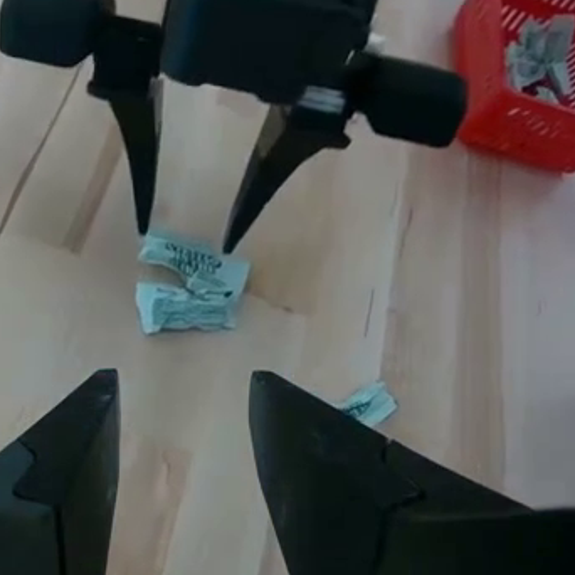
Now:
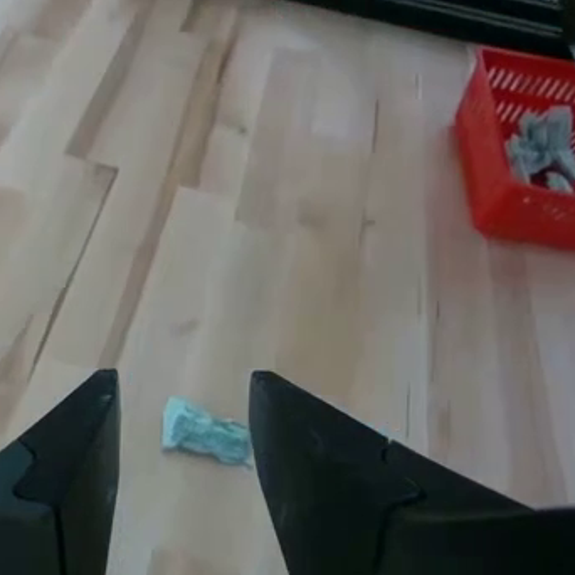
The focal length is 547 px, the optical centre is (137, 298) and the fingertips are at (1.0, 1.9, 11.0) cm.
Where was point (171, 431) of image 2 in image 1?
[150, 317]
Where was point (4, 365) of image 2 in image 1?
out of view
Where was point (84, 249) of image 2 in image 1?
[56, 119]
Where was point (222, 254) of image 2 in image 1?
[202, 138]
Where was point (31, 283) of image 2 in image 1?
out of view
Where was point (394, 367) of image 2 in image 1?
[361, 268]
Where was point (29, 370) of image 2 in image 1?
out of view
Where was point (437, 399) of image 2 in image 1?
[398, 303]
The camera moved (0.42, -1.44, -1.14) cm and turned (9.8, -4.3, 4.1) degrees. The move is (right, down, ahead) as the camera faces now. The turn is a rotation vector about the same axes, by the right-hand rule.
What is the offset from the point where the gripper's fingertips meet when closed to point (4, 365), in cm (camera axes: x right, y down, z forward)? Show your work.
Same point in image 1: out of view, so can't triangulate
Depth by eye ≈ 30.4 cm
Right of the camera = (x - centre x) · depth / focal length = (4 - 137) · 30.4 / 547 = -7.4 cm
Down from the camera = (y - centre y) · depth / focal length = (365 - 298) · 30.4 / 547 = 3.7 cm
Offset = (right, down, depth) - fingertips = (-7.4, 3.7, 30.4) - (1.0, 1.9, 11.0) = (-8.4, 1.8, 19.4) cm
Would the fingertips close on that exact spot? no
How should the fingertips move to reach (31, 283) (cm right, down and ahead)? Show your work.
Same point in image 1: out of view, so can't triangulate
Depth by eye ≈ 33.5 cm
Right of the camera = (x - centre x) · depth / focal length = (31 - 137) · 33.5 / 547 = -6.5 cm
Down from the camera = (y - centre y) · depth / focal length = (283 - 298) · 33.5 / 547 = -0.9 cm
Offset = (right, down, depth) - fingertips = (-6.5, -0.9, 33.5) - (1.0, 1.9, 11.0) = (-7.5, -2.8, 22.5) cm
Would the fingertips close on that exact spot? no
